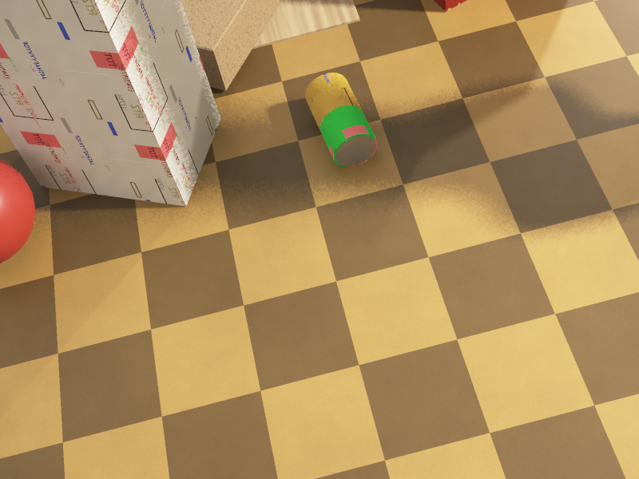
The battery at (341, 120) is at a depth of 0.481m.
The spot at (185, 45) sits 0.465m from the camera.
From the lens, the spot at (436, 189) is about 0.479m away.
The estimated depth of the spot at (175, 40) from the camera is 0.452m.
The nearer to the camera, of the spot at (361, 208) and the spot at (522, 442), is the spot at (522, 442).
